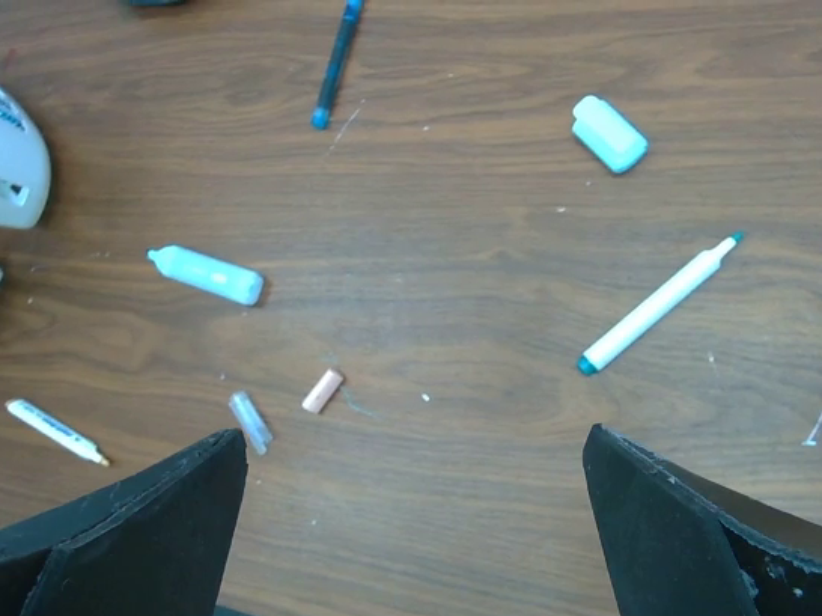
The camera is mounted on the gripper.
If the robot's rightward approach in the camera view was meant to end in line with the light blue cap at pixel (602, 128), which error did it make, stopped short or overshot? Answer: Stopped short
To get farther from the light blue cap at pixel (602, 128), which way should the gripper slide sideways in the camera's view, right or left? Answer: Left
